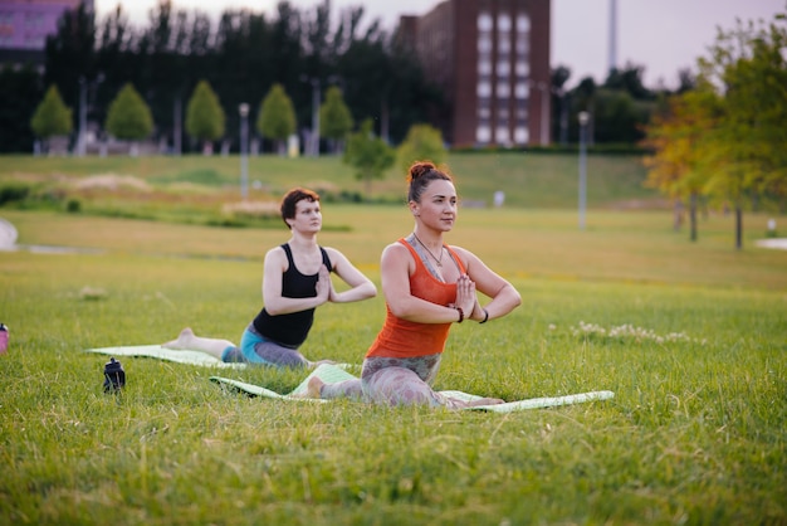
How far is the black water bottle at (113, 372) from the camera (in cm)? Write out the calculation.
Endpoints: (113, 357), (113, 392)
True size ~ 23.1 cm
Size in the image = 392 - 357 = 35 px
Focal length ~ 930 px
Distance = focal length * true size / size in the image = 930 * 23.1 / 35 = 613.8 cm
